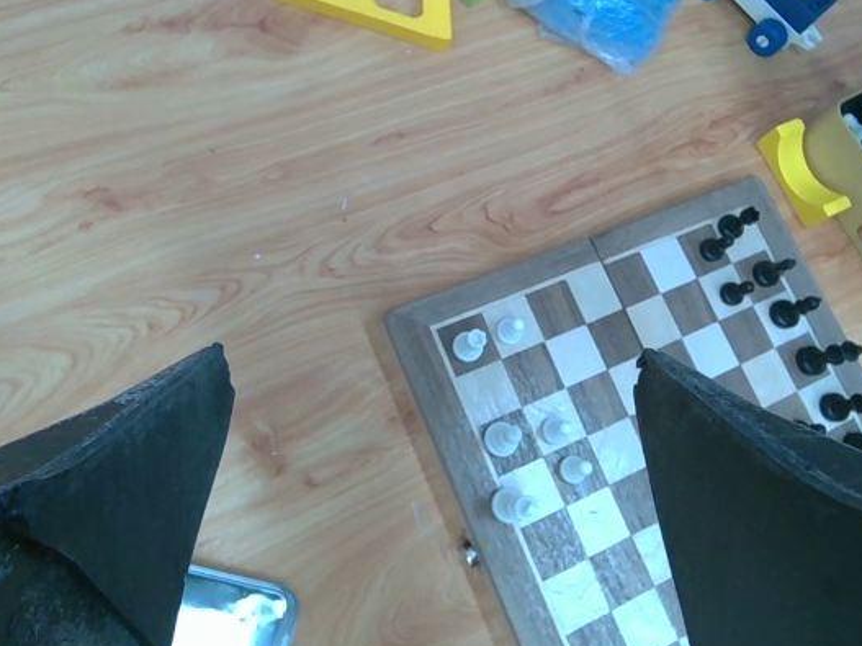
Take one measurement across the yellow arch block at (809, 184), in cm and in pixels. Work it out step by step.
Actual size ≈ 7.5 cm
Endpoints: (775, 128), (829, 217)
Apparent size = sqrt((829 - 775)^2 + (217 - 128)^2) = 104 px
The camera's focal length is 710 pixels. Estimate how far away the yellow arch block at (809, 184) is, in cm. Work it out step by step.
Depth = focal length * actual size / apparent size = 710 * 7.5 / 104 = 51.2 cm
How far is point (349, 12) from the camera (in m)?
0.485
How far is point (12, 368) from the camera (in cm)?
39.3
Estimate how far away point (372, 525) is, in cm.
40.6
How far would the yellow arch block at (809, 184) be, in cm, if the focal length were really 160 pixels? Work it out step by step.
Depth = focal length * actual size / apparent size = 160 * 7.5 / 104 = 11.5 cm
